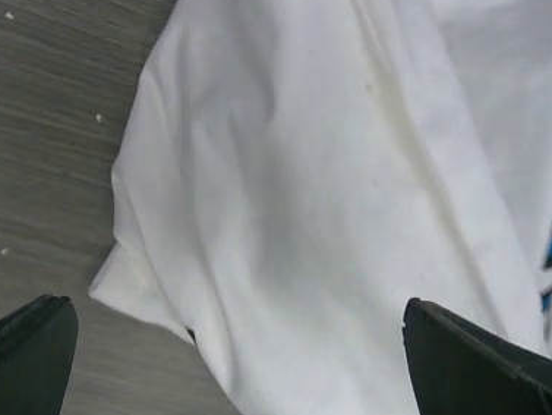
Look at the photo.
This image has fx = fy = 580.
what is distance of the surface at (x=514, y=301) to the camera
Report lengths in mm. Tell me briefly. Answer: Relative to the camera, the surface at (x=514, y=301) sits at a depth of 212 mm.
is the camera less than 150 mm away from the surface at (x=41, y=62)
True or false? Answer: false
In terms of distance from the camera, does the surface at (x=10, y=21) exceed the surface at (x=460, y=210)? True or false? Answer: true
